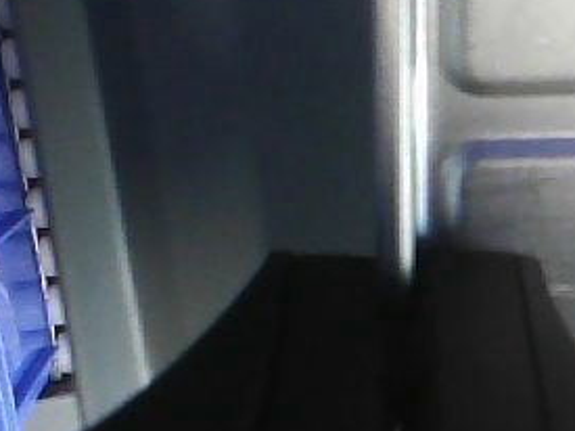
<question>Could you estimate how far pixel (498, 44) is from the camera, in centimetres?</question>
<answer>around 11.1 cm</answer>
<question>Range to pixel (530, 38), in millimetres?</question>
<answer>around 111 mm</answer>
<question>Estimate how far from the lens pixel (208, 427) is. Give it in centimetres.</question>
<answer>around 8.0 cm</answer>
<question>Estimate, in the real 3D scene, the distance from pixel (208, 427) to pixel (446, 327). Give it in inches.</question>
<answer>around 1.0 in</answer>
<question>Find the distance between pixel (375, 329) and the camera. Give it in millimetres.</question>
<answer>around 97 mm</answer>
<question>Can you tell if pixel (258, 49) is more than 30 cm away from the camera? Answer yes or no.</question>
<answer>no</answer>
